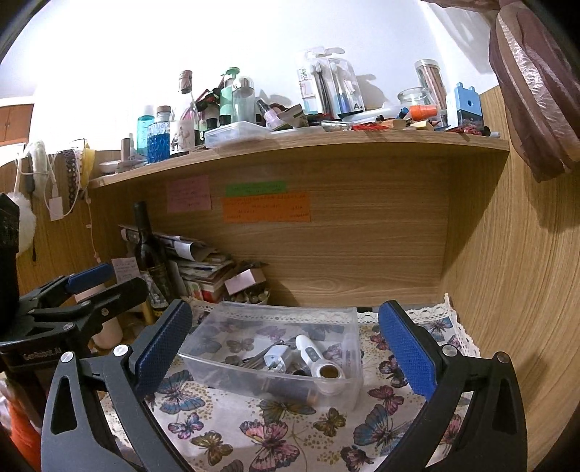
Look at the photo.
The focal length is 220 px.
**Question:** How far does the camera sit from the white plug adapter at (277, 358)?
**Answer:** 0.312m

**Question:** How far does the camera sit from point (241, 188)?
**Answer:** 0.492m

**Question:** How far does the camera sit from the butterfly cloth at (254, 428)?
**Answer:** 0.214m

